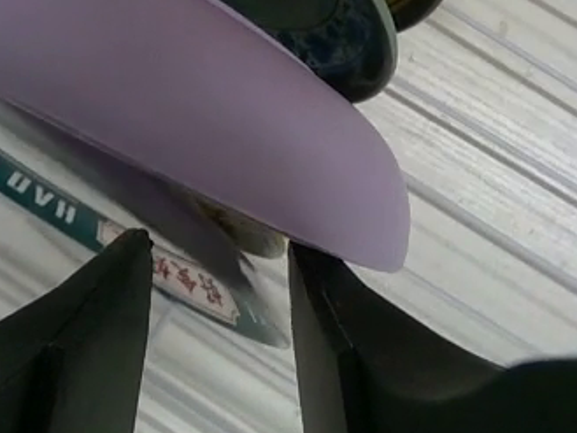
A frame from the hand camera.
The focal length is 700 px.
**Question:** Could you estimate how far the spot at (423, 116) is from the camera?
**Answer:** The spot at (423, 116) sits about 279 mm away.

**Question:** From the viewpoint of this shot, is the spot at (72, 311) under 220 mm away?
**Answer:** Yes.

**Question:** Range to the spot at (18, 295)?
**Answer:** 295 mm, roughly.

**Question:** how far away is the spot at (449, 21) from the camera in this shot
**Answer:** 274 mm, roughly.

